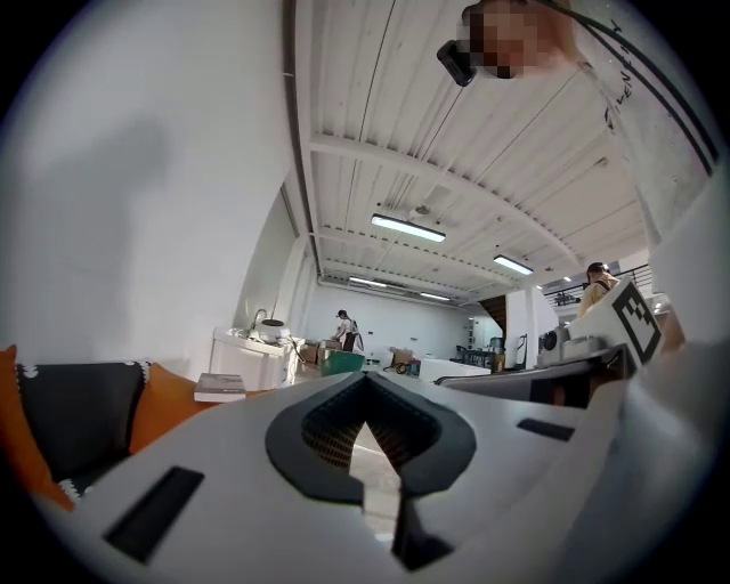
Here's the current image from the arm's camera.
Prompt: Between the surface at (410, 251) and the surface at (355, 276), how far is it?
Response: 1.82 meters

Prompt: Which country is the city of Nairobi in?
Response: Kenya

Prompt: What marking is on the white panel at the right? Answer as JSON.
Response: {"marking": "black and white square fiducial-style pattern"}

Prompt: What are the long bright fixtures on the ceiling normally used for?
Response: They are used to light up the room.

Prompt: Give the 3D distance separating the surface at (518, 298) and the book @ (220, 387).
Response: 5.82 meters

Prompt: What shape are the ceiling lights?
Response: Long, thin rectangles

